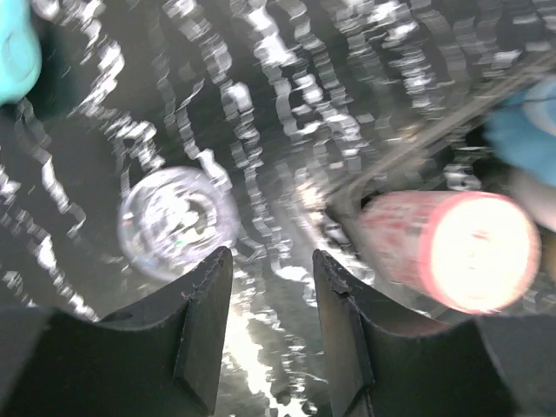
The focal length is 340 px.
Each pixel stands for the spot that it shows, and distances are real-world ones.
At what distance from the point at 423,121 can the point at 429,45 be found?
0.271 feet

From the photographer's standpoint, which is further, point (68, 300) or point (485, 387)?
point (68, 300)

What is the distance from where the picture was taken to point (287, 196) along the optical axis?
13.87 inches

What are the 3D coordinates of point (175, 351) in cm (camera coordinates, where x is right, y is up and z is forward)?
(-2.0, -2.7, 6.6)

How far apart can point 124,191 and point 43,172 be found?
2.95 inches

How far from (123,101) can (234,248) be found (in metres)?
0.18

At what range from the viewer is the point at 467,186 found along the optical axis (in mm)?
382

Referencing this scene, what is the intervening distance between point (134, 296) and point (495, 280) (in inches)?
12.36

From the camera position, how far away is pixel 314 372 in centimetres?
36.6

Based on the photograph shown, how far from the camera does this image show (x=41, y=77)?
0.31 meters

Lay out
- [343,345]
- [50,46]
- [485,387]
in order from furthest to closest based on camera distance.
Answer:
[50,46] → [343,345] → [485,387]

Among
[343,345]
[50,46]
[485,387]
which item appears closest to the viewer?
[485,387]

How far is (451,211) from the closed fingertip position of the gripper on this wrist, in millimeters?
143

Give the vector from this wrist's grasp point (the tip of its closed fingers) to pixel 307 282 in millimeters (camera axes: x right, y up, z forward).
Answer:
(31, -56, 211)

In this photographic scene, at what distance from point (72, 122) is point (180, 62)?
117 mm

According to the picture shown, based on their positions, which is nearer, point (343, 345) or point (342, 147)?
point (343, 345)

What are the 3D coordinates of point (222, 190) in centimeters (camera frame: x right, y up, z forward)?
(-5.7, 2.1, 34.2)

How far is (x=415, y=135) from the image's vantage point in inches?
14.56

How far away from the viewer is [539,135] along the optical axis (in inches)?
11.57

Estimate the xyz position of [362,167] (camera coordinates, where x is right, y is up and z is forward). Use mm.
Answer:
(89, 48, 362)

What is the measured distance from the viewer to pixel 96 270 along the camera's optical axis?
12.92 inches

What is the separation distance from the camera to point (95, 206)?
0.33 m

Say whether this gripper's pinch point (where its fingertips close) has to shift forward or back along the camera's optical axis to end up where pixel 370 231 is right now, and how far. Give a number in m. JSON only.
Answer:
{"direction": "forward", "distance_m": 0.172}

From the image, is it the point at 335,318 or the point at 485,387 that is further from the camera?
the point at 335,318

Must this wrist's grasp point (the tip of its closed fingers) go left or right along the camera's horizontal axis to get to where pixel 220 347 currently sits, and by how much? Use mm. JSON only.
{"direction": "left", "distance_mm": 19}

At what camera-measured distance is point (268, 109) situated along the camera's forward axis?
345 millimetres

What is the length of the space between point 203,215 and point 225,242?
3.5 cm
